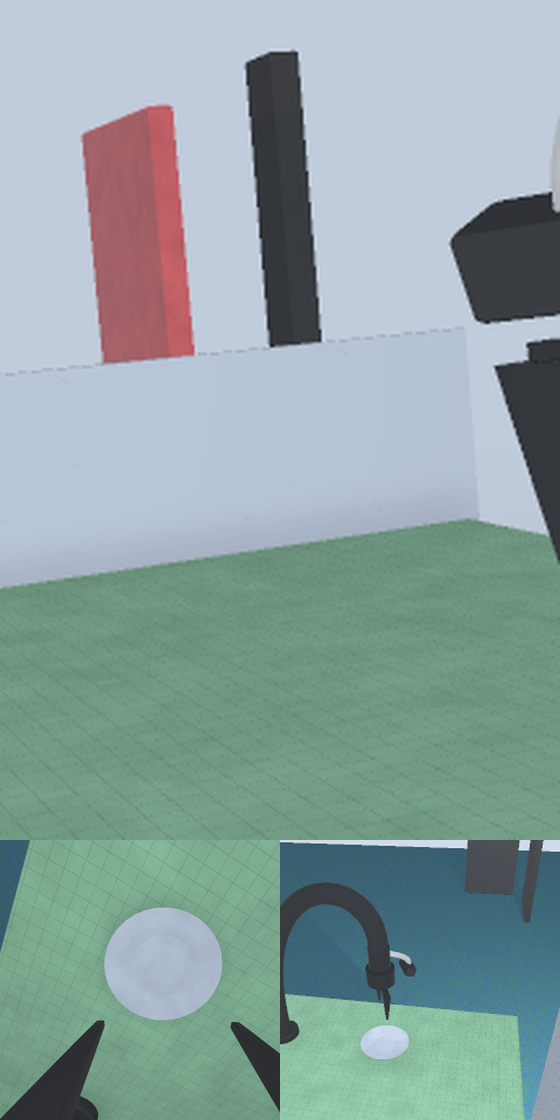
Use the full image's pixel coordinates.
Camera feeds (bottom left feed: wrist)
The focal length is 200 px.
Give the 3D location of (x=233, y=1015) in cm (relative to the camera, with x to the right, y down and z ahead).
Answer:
(12.8, 4.9, 26.7)

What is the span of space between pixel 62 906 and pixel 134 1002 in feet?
0.475

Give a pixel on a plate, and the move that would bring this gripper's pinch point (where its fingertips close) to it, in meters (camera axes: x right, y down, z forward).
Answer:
(163, 963), offset (0.012, -0.048, 0.123)

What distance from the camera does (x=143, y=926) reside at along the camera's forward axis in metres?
0.225

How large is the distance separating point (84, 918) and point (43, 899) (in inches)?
2.01

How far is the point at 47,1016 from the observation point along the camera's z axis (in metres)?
0.295

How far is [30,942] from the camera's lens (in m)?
0.257

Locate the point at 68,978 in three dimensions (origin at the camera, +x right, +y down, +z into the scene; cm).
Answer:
(-9.5, -0.2, 27.0)

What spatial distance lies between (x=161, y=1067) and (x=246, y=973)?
0.622ft

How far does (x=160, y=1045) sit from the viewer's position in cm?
29.5

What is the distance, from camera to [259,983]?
0.812 ft

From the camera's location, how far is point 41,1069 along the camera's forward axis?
1.092 feet

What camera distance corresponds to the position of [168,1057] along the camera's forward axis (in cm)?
30.2

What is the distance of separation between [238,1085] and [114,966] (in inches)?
10.67

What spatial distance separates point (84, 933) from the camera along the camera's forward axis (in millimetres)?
246
